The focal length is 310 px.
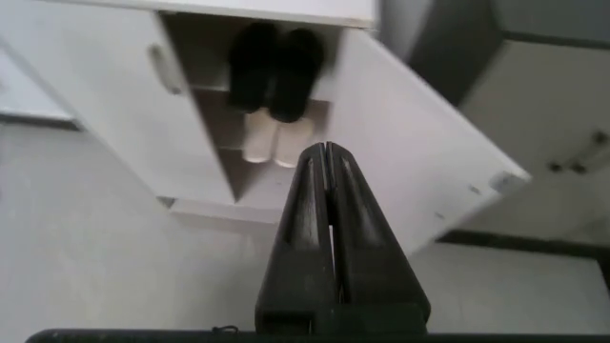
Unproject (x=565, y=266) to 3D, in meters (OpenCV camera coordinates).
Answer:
(0.950, 0.346, 1.119)

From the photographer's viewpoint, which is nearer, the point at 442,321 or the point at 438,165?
the point at 438,165

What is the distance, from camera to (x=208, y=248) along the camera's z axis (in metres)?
1.14

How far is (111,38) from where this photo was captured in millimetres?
455

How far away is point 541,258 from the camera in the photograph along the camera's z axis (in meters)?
1.13

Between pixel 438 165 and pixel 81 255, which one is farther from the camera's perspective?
pixel 81 255

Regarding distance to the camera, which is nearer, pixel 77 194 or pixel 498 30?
pixel 498 30

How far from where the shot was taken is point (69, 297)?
3.578 ft

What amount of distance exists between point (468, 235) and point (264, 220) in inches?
29.18

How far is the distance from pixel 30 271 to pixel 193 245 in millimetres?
583

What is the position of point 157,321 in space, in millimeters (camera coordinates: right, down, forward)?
(-490, 513, 1058)

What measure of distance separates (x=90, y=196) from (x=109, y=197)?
0.08 metres

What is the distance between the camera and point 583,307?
1070 millimetres

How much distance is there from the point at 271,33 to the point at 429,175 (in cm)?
46.1

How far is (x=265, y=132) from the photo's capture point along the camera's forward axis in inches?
33.96

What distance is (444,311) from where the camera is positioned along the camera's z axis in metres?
1.06

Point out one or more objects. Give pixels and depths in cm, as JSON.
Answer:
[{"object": "open door", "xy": [418, 151], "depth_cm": 43.5}, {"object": "black slippers", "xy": [276, 70], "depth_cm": 64.8}, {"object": "white slippers", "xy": [272, 141], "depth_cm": 85.5}]

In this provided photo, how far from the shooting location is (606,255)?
3.700 feet
